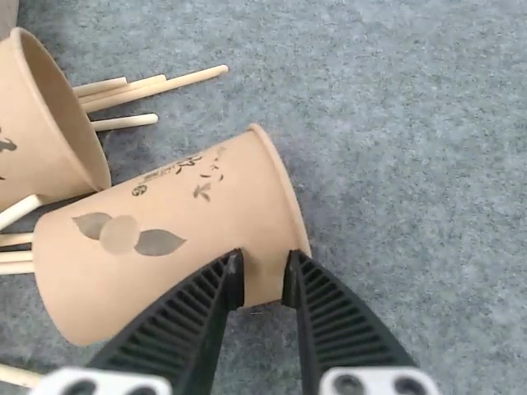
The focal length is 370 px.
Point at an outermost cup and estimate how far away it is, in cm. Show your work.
Pixel: (164, 239)
Edges: (45, 307), (295, 198)
Span in the image = sqrt((295 - 45)^2 + (307 - 198)^2) = 273 px
Real span ≈ 10.2 cm
Distance from the camera = focal length * real span / span in the image = 370 * 10.2 / 273 = 13.8 cm
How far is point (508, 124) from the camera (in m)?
0.250
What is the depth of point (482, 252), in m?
0.208
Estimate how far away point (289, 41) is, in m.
0.268
